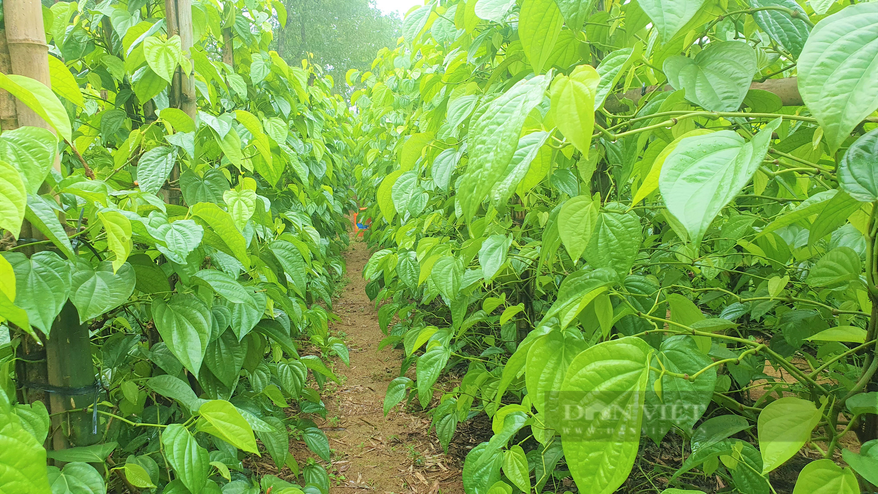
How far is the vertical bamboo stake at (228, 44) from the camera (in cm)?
236.9
